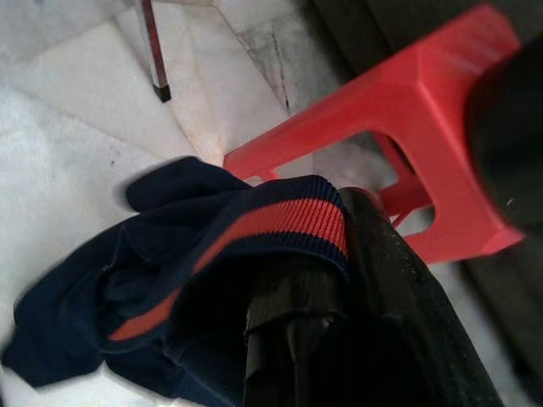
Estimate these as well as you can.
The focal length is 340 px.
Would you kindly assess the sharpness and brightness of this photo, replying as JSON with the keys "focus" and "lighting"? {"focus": "somewhat blurry", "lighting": "uneven, with a bright floor and dark foreground areas"}
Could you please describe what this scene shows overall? The view looks down at a pale tiled floor with a red plastic stool on the right. A dark navy piece of fabric with a red stripe on its ribbed band is in the foreground, right by the black gripper. A thin leg, perhaps of a piece of furniture, stands on the floor near the top.
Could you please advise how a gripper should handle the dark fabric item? Pinch a fold of the fabric firmly and lift it slowly, keeping the loose parts from snagging on anything nearby.
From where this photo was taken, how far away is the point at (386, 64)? 16.8 inches.
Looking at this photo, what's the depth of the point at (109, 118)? 25.1 inches.
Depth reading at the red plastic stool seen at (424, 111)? 15.3 inches.
